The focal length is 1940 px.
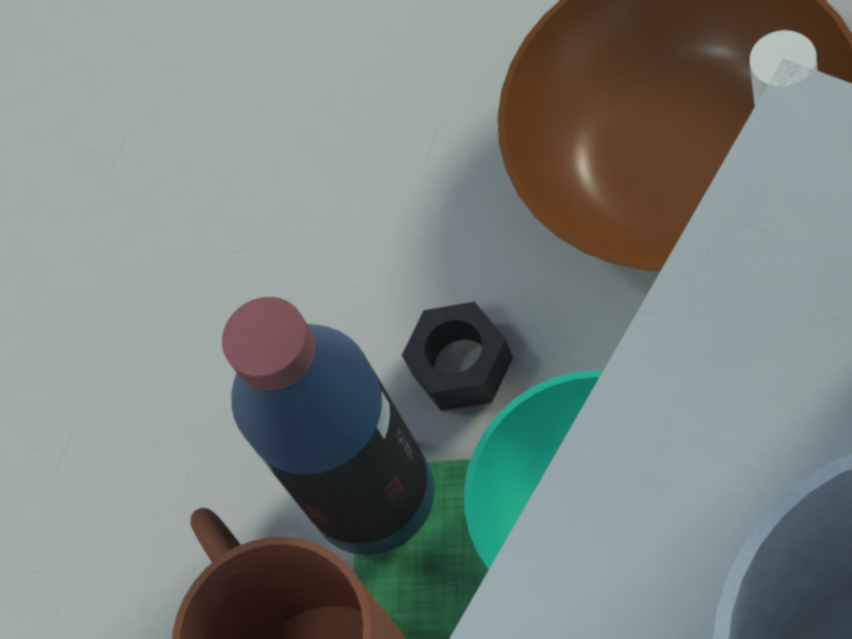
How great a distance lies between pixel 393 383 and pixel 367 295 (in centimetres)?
4.5

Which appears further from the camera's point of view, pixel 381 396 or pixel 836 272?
pixel 381 396

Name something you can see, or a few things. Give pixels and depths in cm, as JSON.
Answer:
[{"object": "bottle", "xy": [326, 428], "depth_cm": 69.2}, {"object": "nut", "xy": [446, 332], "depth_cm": 82.2}]

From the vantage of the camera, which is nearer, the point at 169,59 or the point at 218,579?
the point at 218,579

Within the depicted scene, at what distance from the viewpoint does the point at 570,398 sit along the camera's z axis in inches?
30.90

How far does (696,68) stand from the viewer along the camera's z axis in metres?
0.858

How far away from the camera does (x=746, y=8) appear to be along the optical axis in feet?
2.770

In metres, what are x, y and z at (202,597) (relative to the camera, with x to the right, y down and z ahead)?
(-0.083, 0.104, 0.723)

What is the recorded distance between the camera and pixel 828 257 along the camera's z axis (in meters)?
0.492

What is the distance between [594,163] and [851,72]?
0.384 feet

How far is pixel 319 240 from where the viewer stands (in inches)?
34.14

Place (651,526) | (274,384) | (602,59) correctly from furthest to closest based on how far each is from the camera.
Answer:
(602,59)
(274,384)
(651,526)

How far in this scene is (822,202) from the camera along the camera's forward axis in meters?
0.499

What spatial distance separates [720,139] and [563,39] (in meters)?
0.082

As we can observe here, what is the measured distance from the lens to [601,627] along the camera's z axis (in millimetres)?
464

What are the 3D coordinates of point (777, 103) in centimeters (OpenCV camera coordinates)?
(9.3, -5.7, 51.4)

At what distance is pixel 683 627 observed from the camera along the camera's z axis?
1.507 ft

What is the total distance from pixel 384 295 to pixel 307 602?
145 mm
